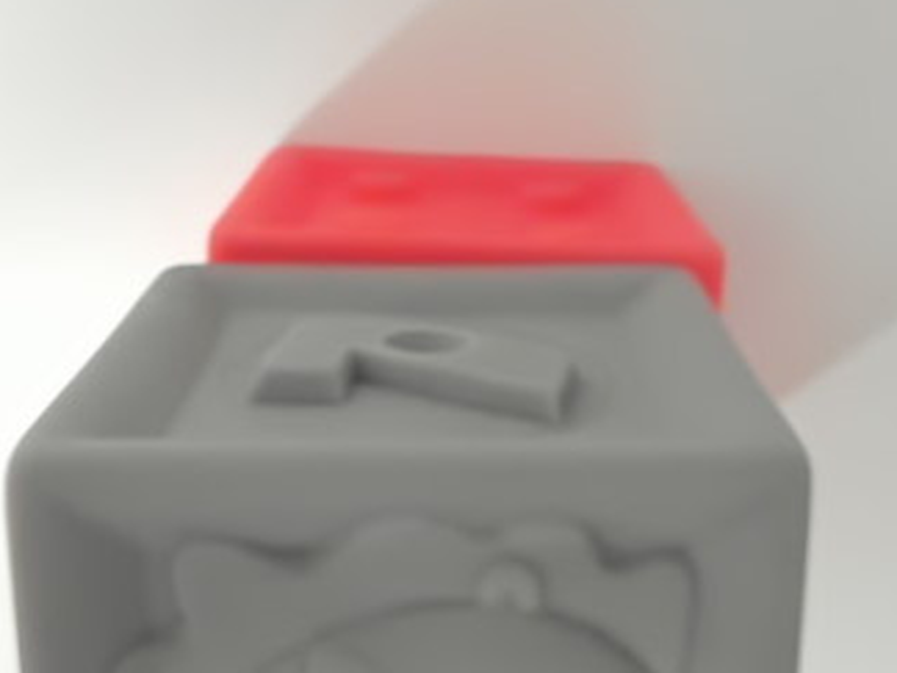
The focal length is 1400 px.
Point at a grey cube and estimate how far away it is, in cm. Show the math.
Position in the image: (411, 569)
Edge pixels: (20, 635), (798, 635)
Size in pixels = 798 - 20 = 778 px
Actual size: about 5.4 cm
Distance = focal length * actual size / size in pixels = 1400 * 5.4 / 778 = 9.7 cm
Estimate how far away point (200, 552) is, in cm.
9.7
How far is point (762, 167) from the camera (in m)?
0.20
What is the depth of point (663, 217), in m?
0.17
